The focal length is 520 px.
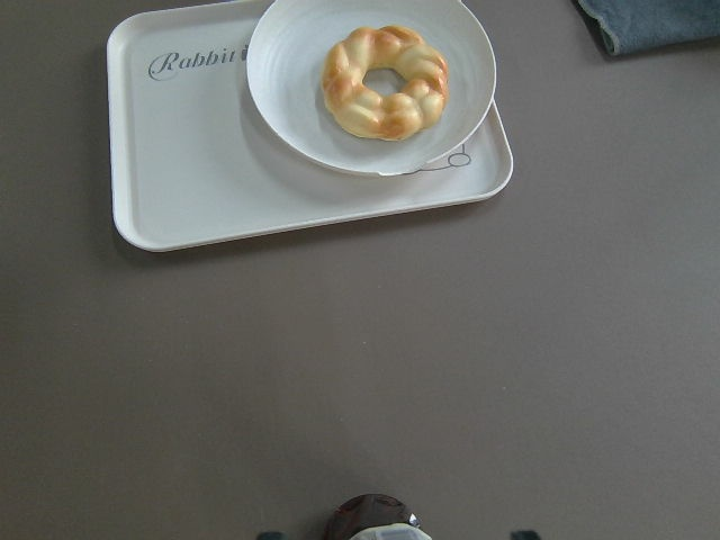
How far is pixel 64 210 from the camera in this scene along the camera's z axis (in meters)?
0.396

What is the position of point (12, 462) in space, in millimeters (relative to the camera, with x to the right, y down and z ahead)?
(-225, 123, 337)

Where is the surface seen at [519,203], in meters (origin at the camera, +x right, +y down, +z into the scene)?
(0.125, -0.055, 0.413)

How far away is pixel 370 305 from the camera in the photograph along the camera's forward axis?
38.1 centimetres

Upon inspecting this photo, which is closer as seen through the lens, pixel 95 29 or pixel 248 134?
pixel 248 134

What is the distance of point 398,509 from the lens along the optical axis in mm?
323

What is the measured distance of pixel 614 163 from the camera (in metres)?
0.428

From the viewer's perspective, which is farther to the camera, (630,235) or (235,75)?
(235,75)

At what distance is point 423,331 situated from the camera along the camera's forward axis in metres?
0.376

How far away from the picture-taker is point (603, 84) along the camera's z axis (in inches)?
17.88

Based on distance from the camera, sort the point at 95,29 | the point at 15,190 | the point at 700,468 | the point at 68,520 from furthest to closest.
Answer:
the point at 95,29
the point at 15,190
the point at 700,468
the point at 68,520

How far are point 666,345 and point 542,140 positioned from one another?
7.33 inches

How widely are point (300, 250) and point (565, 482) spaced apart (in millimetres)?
243

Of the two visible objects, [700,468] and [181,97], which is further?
[181,97]

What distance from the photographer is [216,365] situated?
1.190 feet

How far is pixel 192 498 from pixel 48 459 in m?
0.098

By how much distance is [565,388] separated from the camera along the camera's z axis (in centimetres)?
36.7

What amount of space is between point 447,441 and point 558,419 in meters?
0.079

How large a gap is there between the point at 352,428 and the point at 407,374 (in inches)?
2.08

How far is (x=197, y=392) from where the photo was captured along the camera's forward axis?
0.356 m

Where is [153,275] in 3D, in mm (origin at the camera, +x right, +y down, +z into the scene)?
(-151, 1, 382)

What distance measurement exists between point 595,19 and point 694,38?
90 mm

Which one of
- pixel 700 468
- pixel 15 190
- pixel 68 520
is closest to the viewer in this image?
pixel 68 520
